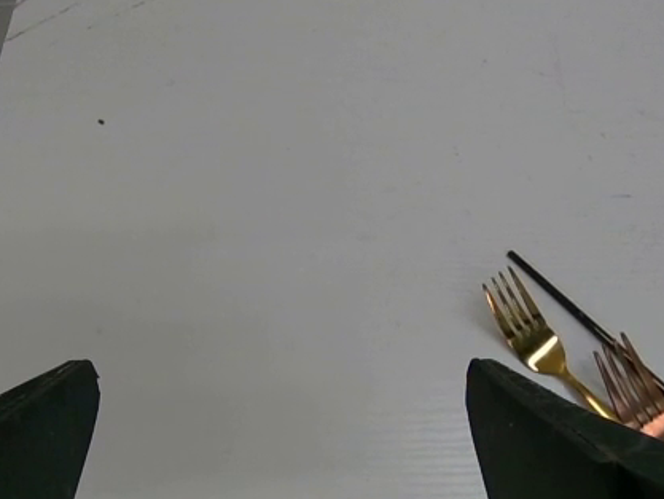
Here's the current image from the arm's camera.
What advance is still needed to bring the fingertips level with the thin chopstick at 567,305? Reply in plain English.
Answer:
About 4.9 inches.
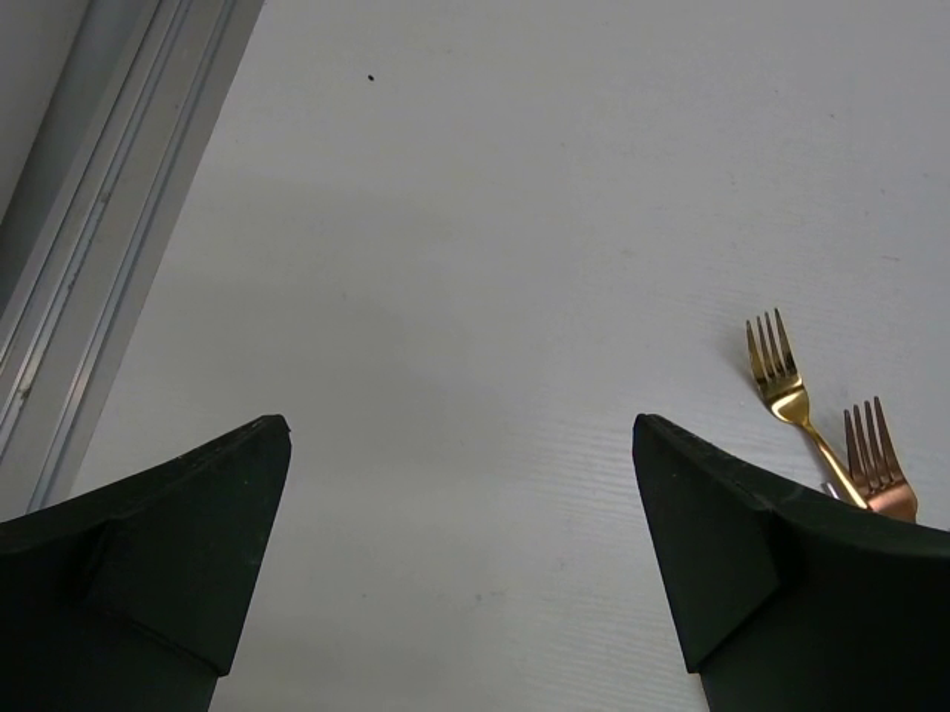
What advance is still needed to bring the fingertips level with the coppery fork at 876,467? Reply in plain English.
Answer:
About 2.1 inches.
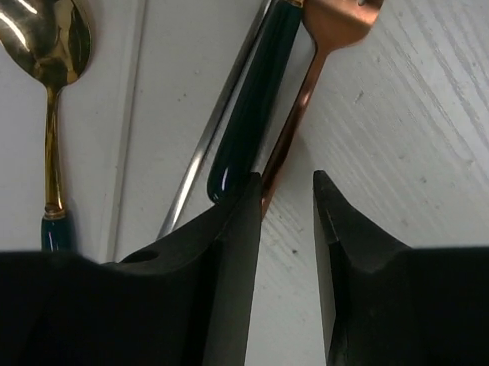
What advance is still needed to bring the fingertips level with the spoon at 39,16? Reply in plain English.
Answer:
About 1.7 inches.
